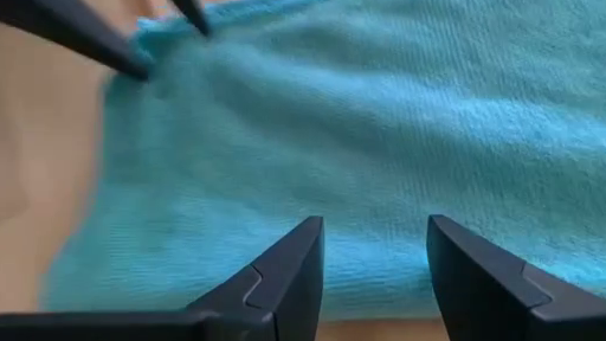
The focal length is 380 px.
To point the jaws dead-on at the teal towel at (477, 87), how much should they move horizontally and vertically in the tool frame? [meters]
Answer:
0.04 to the right / 0.03 up
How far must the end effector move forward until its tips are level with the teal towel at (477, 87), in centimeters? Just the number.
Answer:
4
